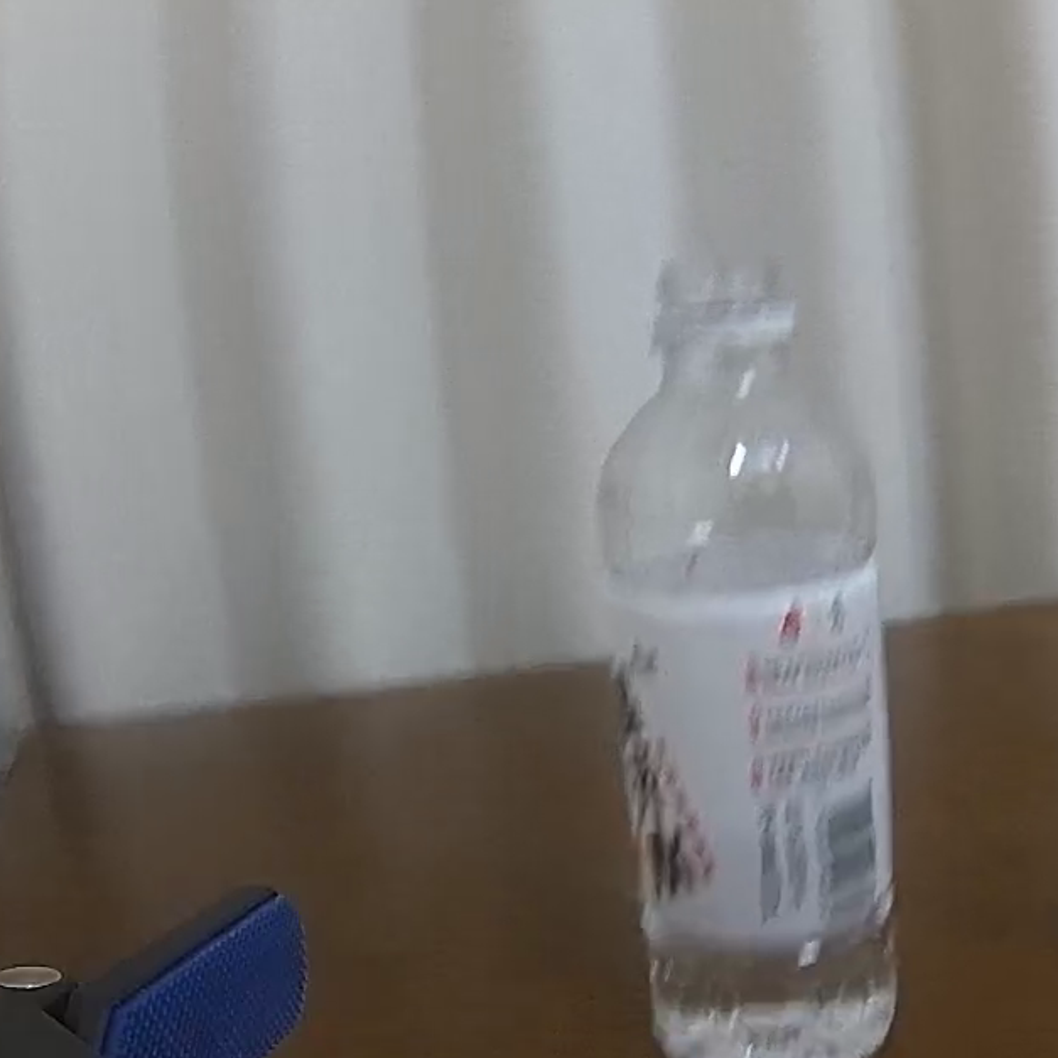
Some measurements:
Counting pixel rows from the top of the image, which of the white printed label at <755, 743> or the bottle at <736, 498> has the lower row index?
The bottle
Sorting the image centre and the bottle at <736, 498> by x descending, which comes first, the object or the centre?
The object
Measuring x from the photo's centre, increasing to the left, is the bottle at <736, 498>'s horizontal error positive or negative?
Negative
